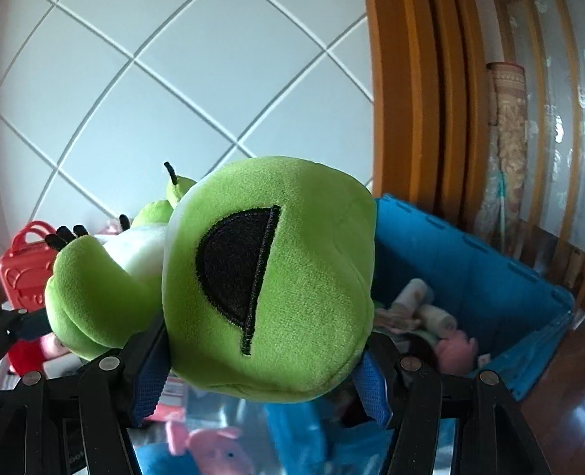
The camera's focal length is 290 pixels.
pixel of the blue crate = <501, 285>
